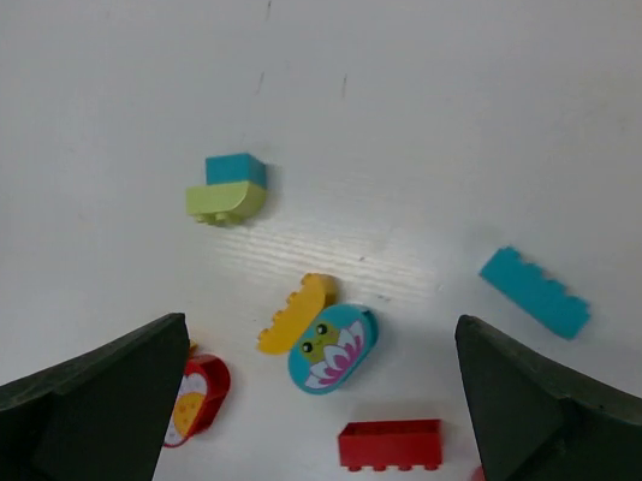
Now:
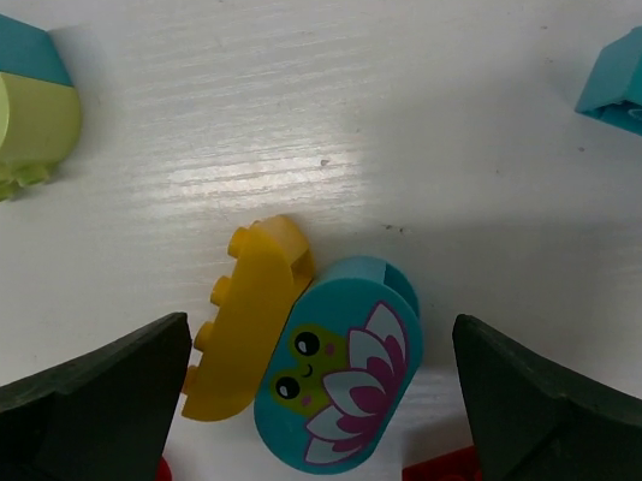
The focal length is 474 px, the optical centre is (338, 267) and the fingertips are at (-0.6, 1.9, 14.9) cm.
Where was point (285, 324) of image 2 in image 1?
[314, 318]
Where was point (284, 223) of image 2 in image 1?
[328, 277]
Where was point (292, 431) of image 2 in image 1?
[303, 368]
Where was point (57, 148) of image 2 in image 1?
[248, 212]
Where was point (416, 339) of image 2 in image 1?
[368, 340]
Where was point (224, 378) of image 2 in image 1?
[280, 336]
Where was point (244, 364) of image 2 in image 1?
[291, 332]
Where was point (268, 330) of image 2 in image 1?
[306, 319]
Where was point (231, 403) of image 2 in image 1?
[280, 348]
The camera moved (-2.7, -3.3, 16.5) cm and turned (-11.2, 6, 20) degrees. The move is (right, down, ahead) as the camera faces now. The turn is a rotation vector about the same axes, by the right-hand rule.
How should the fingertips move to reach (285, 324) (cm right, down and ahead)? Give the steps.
Same point in image 1: (314, 318)
Lens distortion: small
With the camera's turn undone = (314, 318) rotated by (11.2, -6, -20) degrees = (268, 241)
Shift in y = 241 - 324 = -83 px
Pixels from centre = 241 - 267 = -26 px
Depth = (focal length * move down - pixels from centre * move ahead) / shift = (474 * (-3.3) - (-26) * 16.5) / (-83) = (-1564.2 - (-429)) / (-83) = -1135.2 / (-83) = 13.7 cm
Right of the camera = (x - centre x) * depth / focal length = (285 - 338) * 13.7 / 474 = -1.5 cm
Down from the camera = (y - centre y) * depth / focal length = (324 - 267) * 13.7 / 474 = 1.6 cm
From the fingertips = (right, down, depth) - fingertips = (-1.5, 1.6, 13.7) - (-0.6, 1.9, 14.9) = (-0.9, -0.3, -1.2) cm
Would the fingertips close on that exact spot? maybe
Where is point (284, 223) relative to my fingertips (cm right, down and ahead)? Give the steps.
Same point in image 1: (328, 277)
Lens distortion: small
With the camera's turn undone = (328, 277) rotated by (11.2, -6, -20) degrees = (266, 197)
Shift in y = 197 - 223 = -26 px
Pixels from centre = 197 - 267 = -70 px
Depth = (focal length * move down - pixels from centre * move ahead) / shift = (474 * (-3.3) - (-70) * 16.5) / (-26) = (-1564.2 - (-1155)) / (-26) = -409.2 / (-26) = 15.7 cm
Right of the camera = (x - centre x) * depth / focal length = (284 - 338) * 15.7 / 474 = -1.8 cm
Down from the camera = (y - centre y) * depth / focal length = (223 - 267) * 15.7 / 474 = -1.5 cm
From the fingertips = (right, down, depth) - fingertips = (-1.8, -1.5, 15.7) - (-0.6, 1.9, 14.9) = (-1.2, -3.4, 0.8) cm
Would the fingertips close on that exact spot? no
